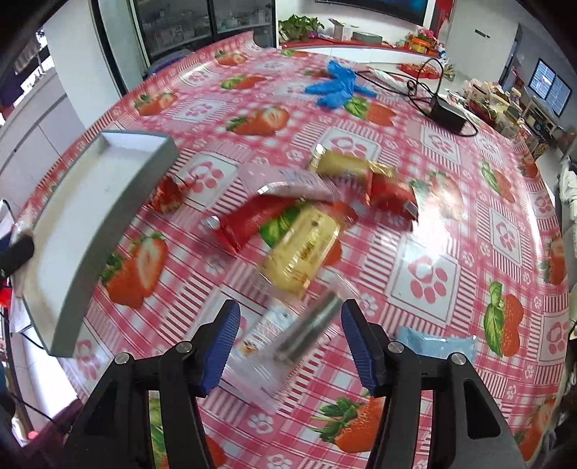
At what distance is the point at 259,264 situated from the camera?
0.181 metres

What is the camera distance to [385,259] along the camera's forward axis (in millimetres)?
182

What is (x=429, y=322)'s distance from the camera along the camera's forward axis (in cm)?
15.7

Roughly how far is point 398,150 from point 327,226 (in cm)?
16.9

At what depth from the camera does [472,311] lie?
0.516 feet

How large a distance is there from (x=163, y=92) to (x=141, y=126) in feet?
0.342

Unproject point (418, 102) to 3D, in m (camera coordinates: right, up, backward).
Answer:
(0.259, 0.292, -0.326)

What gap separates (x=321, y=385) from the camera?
0.458ft

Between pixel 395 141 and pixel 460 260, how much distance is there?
0.178 meters

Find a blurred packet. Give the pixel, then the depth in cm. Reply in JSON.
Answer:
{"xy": [285, 336], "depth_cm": 13.8}

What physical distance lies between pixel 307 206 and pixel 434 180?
0.567ft

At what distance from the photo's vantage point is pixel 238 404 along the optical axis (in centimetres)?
13.2

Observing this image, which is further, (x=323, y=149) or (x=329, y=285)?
(x=323, y=149)

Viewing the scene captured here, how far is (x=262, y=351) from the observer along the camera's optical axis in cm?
13.3

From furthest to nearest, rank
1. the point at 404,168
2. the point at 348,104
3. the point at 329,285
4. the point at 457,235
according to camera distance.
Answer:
1. the point at 348,104
2. the point at 404,168
3. the point at 457,235
4. the point at 329,285

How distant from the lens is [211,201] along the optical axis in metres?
0.209

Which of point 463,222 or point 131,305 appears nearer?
point 131,305

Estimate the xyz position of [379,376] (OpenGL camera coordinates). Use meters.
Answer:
(0.030, -0.044, -0.062)
